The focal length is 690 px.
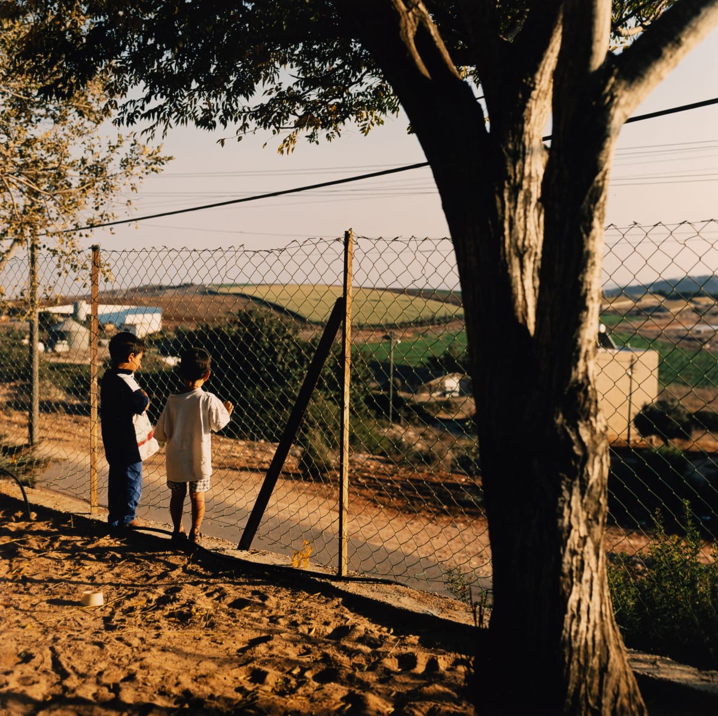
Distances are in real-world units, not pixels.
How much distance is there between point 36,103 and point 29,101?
0.35 ft

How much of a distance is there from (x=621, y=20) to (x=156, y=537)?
15.6 ft

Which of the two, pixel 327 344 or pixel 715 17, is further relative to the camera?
pixel 327 344

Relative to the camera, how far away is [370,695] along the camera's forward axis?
2564 mm

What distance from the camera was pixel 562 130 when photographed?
2.13 m

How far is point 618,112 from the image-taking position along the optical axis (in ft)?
6.88

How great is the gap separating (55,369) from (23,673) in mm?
10665

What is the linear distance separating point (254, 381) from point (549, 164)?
879cm

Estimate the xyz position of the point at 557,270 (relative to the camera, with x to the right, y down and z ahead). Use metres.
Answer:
(0.61, -0.27, 2.12)

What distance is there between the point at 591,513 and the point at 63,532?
3.87m

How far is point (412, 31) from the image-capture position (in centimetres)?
244

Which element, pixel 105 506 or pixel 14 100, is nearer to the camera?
pixel 105 506

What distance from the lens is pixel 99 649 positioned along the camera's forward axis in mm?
2980

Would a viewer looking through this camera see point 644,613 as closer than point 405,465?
Yes

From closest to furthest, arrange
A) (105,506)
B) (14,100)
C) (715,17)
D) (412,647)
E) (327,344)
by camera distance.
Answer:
(715,17) < (412,647) < (327,344) < (105,506) < (14,100)

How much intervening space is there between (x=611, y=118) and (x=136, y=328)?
302 inches

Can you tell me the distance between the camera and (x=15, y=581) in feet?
12.6

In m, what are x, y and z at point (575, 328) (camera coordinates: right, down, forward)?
(0.67, -0.09, 2.13)

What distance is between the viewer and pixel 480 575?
20.2ft

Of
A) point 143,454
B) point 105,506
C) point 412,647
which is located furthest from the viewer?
point 105,506

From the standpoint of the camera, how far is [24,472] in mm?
7195

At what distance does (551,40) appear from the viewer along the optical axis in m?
2.30

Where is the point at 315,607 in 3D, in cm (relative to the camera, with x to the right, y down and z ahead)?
(-22, 126, 350)
